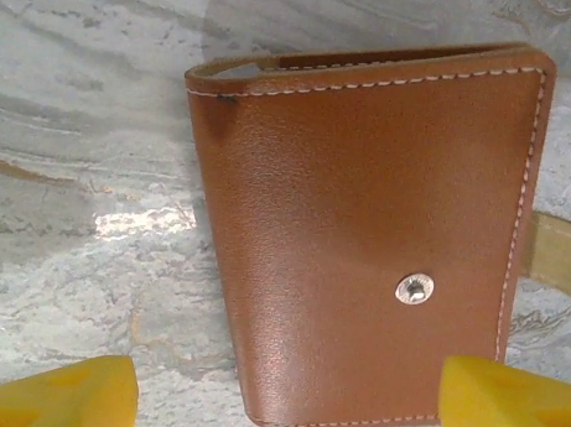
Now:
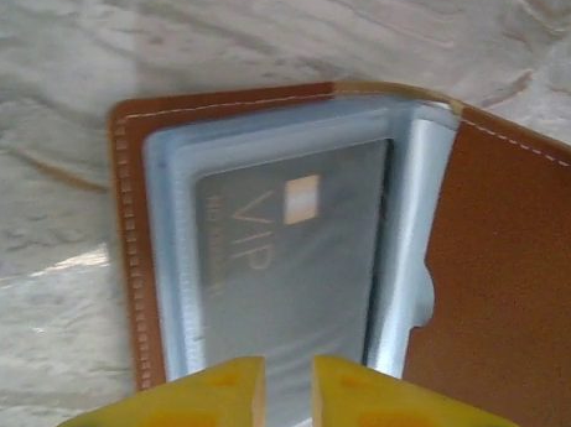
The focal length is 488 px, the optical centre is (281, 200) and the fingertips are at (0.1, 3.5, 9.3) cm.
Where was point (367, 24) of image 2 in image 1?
[333, 4]
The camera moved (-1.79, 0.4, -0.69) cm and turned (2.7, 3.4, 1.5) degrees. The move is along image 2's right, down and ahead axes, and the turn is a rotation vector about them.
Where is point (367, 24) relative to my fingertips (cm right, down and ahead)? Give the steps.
Same point in image 1: (333, 4)
Lens distortion: small
With the camera's turn undone = (333, 4) rotated by (-2.7, -3.4, -1.5) degrees = (298, 30)
Shift in x = 298 − 367 = -69 px
Pixels from centre = 298 − 281 = 17 px
Depth = (focal length × move right − pixels from centre × move ahead) / shift = (488 × (-1.79) − 17 × (-0.69)) / (-69) = (-873.52 − (-11.73)) / (-69) = -861.79 / (-69) = 12.5 cm
Right of the camera = (x − centre x) × depth / focal length = (367 − 281) × 12.5 / 488 = 2.2 cm
Down from the camera = (y − centre y) × depth / focal length = (24 − 200) × 12.5 / 488 = -4.5 cm
Offset = (right, down, depth) − fingertips = (2.2, -4.5, 12.5) − (0.1, 3.5, 9.3) = (2.1, -8.0, 3.2) cm
Between the fingers? no
